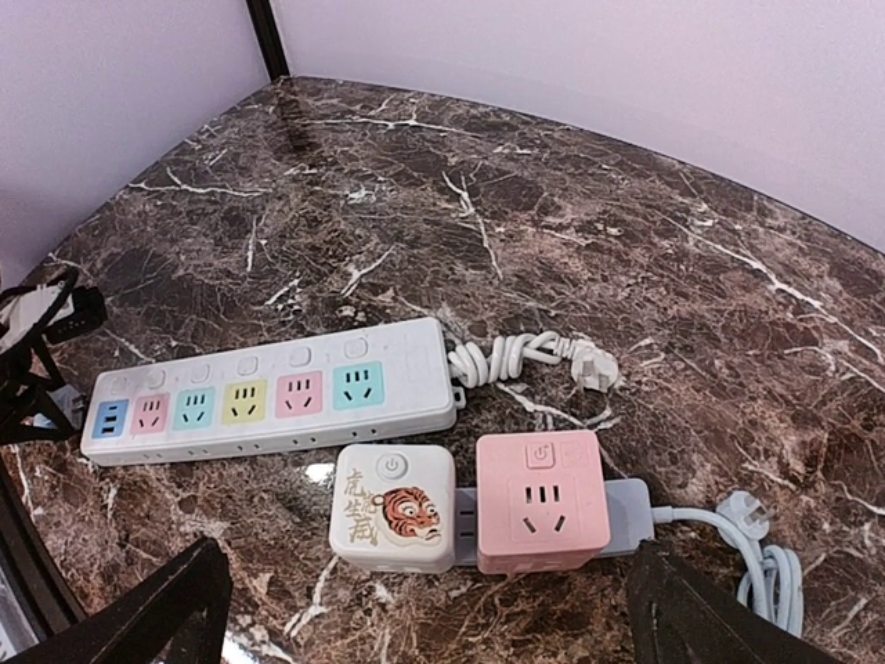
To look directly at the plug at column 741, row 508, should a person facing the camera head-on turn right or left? left
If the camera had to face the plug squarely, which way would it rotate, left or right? right
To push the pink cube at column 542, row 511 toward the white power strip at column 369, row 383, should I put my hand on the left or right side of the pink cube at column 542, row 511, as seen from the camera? right
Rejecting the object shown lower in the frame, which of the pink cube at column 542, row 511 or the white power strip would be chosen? the white power strip
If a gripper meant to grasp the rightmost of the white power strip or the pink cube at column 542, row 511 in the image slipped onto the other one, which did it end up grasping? the white power strip
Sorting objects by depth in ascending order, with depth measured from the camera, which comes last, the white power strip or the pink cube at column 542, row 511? the white power strip
